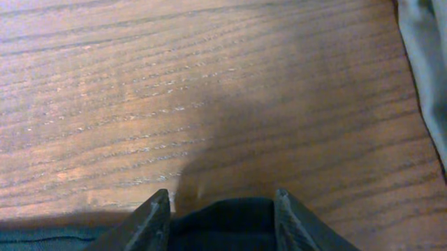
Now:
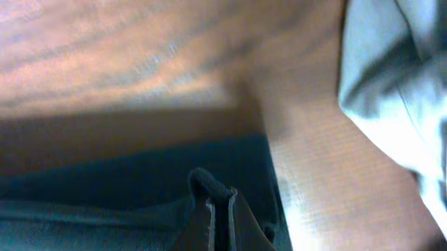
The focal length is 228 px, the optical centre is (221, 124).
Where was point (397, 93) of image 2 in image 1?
out of view
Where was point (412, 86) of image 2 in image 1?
out of view
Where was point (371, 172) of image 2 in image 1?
out of view
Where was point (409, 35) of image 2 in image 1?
out of view
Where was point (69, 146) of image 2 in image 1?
out of view
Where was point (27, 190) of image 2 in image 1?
out of view
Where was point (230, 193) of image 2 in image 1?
on the gripper
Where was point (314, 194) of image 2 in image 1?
out of view
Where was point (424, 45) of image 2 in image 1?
out of view
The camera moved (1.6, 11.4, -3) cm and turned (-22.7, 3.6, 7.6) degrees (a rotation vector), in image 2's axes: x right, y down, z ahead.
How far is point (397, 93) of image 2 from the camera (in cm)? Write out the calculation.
Match in image 1: out of view, so can't triangulate
Depth ≈ 11.7 cm
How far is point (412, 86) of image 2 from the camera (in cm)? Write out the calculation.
Match in image 1: out of view, so can't triangulate
Depth ≈ 11.3 cm
